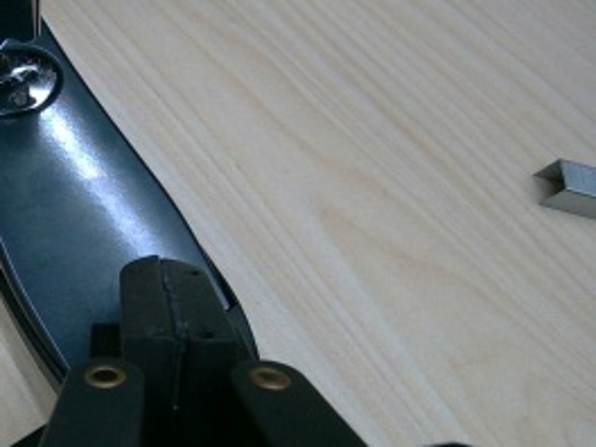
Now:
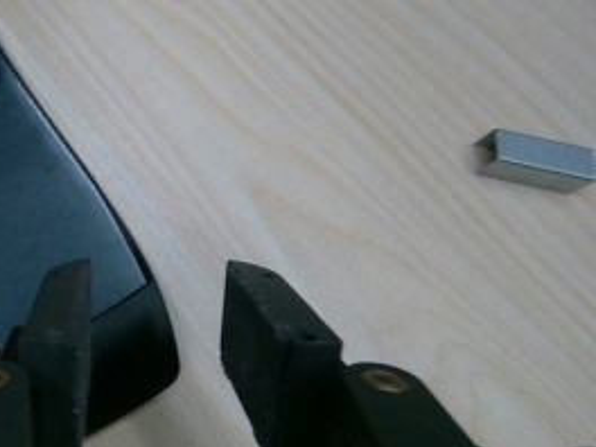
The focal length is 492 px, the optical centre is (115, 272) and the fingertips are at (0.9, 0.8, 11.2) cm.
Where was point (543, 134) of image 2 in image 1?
out of view
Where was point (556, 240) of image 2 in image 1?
out of view
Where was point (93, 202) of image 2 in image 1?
[167, 215]
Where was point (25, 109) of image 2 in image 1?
[91, 115]
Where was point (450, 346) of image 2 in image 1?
[535, 382]
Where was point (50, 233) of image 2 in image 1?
[121, 248]
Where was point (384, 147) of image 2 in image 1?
[447, 174]
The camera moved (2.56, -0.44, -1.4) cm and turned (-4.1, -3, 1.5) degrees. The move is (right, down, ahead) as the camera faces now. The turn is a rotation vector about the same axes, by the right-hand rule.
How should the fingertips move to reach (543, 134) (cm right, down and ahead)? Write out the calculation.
Match in image 1: out of view, so can't triangulate
Depth by eye ~ 17.5 cm
Right of the camera ~ 15.4 cm
Down from the camera ~ -5.0 cm
From the fingertips = (right, down, depth) - fingertips = (15.4, -5.0, 17.5) - (0.9, 0.8, 11.2) = (14.5, -5.8, 6.3) cm
If I closed now, would that point be between the fingertips? no
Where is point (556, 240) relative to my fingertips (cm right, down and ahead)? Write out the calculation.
Match in image 1: out of view, so can't triangulate
Depth by eye ~ 16.2 cm
Right of the camera ~ 14.7 cm
Down from the camera ~ -1.1 cm
From the fingertips = (right, down, depth) - fingertips = (14.7, -1.1, 16.2) - (0.9, 0.8, 11.2) = (13.8, -1.9, 5.0) cm
If I closed now, would that point be between the fingertips? no
